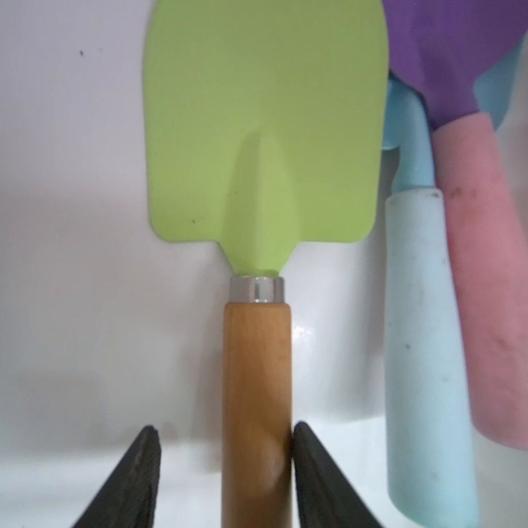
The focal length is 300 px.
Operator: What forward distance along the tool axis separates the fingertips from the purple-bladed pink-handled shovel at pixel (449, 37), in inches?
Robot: Still 2.2 inches.
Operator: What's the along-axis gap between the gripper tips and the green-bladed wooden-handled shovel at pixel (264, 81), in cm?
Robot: About 4.5 centimetres, forward only.
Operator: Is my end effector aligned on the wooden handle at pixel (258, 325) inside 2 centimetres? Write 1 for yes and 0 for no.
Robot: 0
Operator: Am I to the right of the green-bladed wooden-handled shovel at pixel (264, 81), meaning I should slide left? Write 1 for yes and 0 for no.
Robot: 0
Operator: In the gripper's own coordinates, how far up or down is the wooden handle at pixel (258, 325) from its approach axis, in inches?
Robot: The up/down offset of the wooden handle at pixel (258, 325) from the tool axis, in the gripper's frame, is 1.4 inches up.
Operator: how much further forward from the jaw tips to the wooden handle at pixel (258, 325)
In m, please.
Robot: Around 0.008 metres to go.
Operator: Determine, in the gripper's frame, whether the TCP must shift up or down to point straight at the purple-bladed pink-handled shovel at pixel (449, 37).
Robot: In the gripper's frame, pointing straight at the purple-bladed pink-handled shovel at pixel (449, 37) requires the gripper to move up.
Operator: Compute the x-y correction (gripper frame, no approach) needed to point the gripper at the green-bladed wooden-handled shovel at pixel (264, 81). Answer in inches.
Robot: Shift 0.5 inches to the right and 3.8 inches up.
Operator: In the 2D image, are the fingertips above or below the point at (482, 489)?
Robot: In the 2D image, the fingertips are above the point at (482, 489).
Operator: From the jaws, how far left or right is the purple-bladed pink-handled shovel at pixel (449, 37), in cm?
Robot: I'd say 7.3 centimetres to the right.
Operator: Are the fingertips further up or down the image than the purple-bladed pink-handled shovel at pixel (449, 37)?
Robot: The fingertips are further down in the image.
